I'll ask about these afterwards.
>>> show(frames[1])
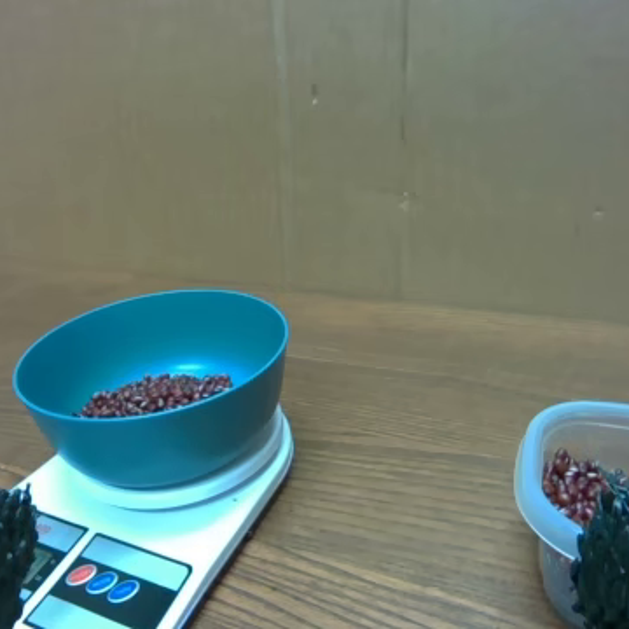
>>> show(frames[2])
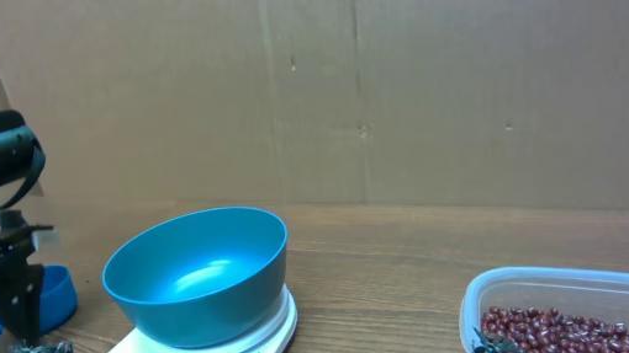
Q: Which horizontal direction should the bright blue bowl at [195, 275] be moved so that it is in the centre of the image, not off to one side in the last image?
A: right
